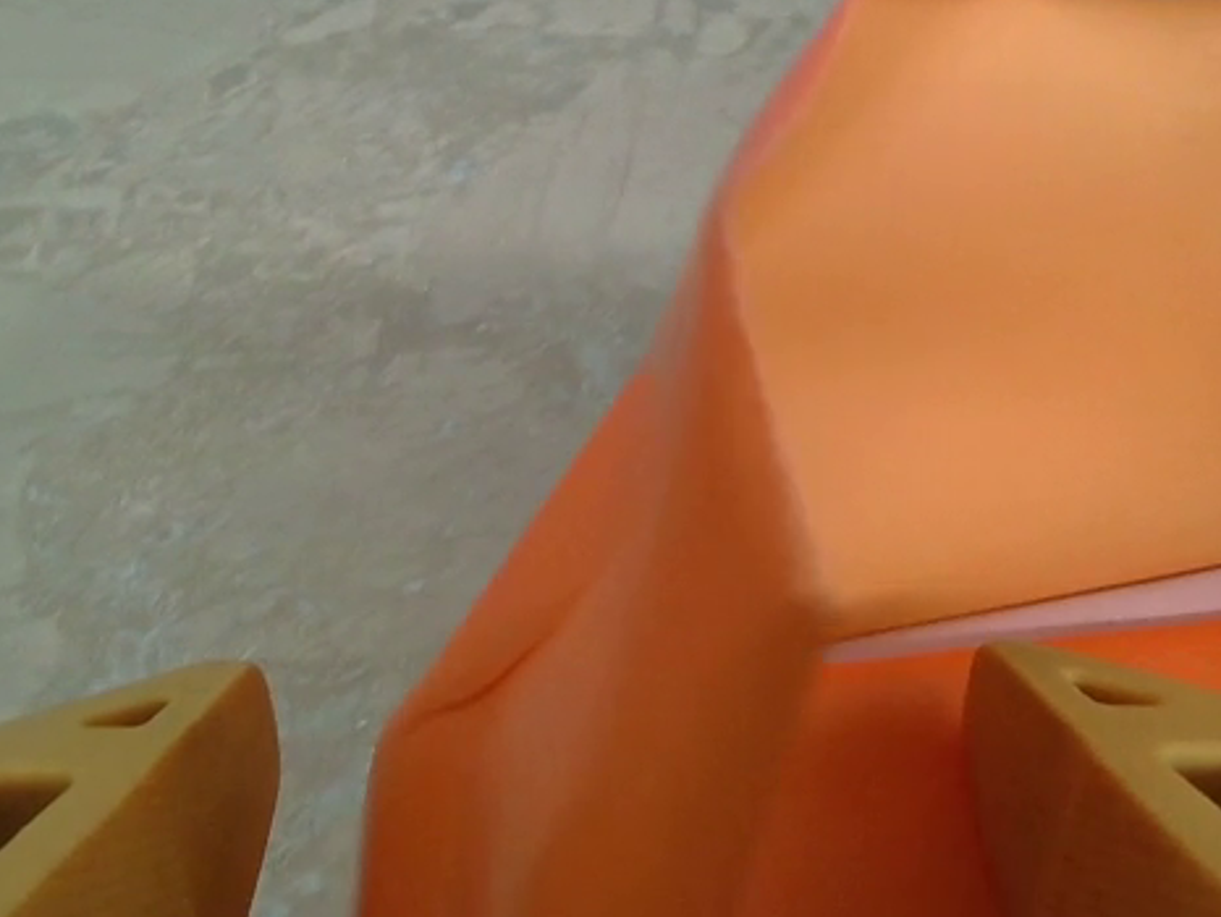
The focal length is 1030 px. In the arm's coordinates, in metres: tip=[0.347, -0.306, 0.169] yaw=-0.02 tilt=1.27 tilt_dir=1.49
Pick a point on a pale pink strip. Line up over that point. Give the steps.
Pale pink strip: at (1203, 596)
Going straight down, the gripper lands at: (595, 730)
Offset right in the image: about 0.062 m
Offset up in the image: about 0.014 m
Image right, in the arm's axes = (cos(yaw), sin(yaw)) = (cos(-0.02), sin(-0.02)) = (1.000, -0.020)
Image up, in the arm's axes = (-sin(yaw), cos(yaw)) = (0.020, 1.000)
Move = offset right * image right + offset up * image up = 0.062 * (1.000, -0.020) + 0.014 * (0.020, 1.000) = (0.062, 0.013) m
Goal = tip + move = (0.347, -0.306) + (0.062, 0.013) = (0.409, -0.293) m
Length of the move = sqrt(0.062^2 + 0.013^2) = 0.063 m
Lined up already (within 0.02 m)? 0.063 >= 0.02, so no
